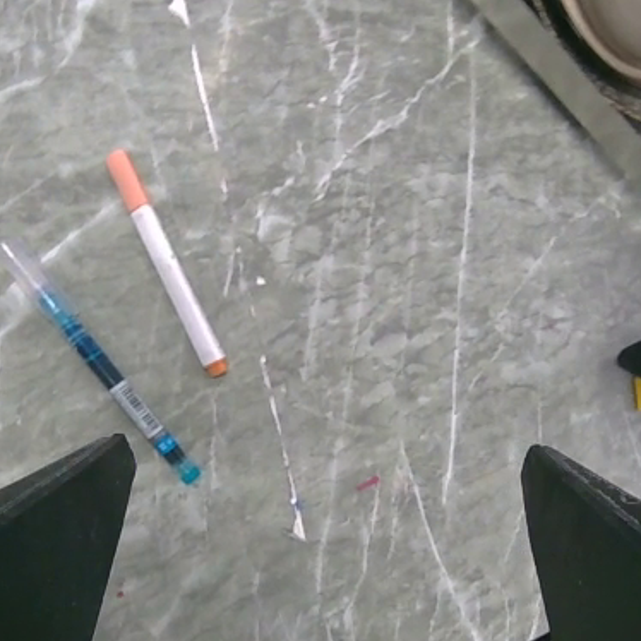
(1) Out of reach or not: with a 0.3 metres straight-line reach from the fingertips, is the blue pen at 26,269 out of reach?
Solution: No
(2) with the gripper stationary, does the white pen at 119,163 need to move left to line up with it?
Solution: No
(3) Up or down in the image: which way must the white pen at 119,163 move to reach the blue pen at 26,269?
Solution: Down
